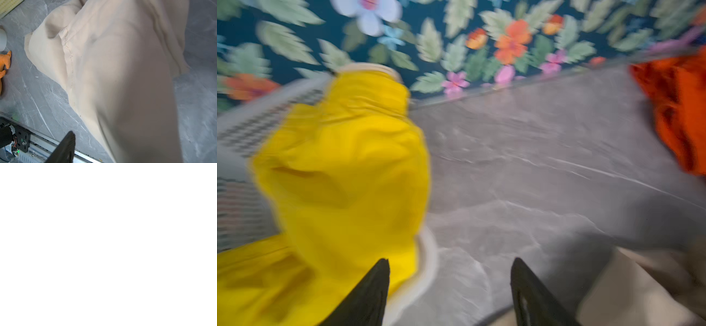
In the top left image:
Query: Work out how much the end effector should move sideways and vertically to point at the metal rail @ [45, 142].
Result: 19.4 centimeters left, 27.0 centimeters down
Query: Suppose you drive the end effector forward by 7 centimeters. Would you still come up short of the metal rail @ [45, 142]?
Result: Yep
